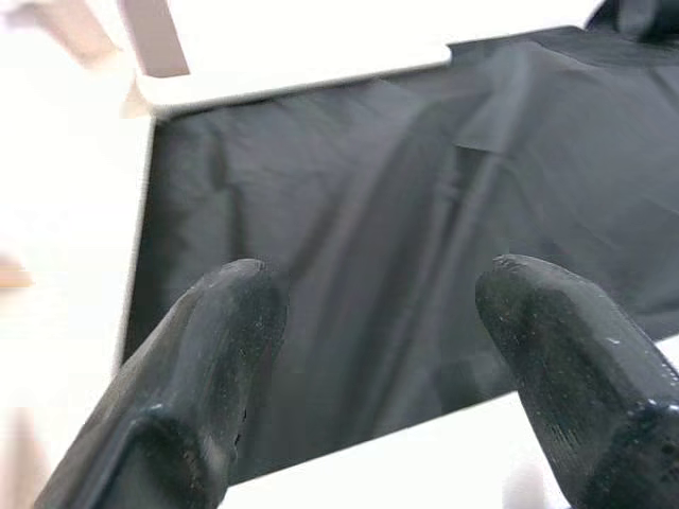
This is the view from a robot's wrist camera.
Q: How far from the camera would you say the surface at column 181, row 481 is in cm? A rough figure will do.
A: 6
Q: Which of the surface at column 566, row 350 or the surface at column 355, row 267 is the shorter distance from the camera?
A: surface at column 566, row 350
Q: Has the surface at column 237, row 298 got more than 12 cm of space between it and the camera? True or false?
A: False
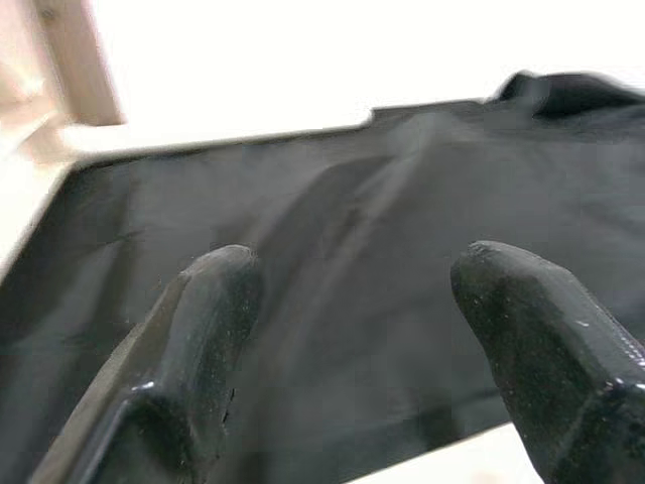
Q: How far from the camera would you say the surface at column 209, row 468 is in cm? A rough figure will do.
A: 7
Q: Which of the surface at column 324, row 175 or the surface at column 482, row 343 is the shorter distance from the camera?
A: surface at column 482, row 343
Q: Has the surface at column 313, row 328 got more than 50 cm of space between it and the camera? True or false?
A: False
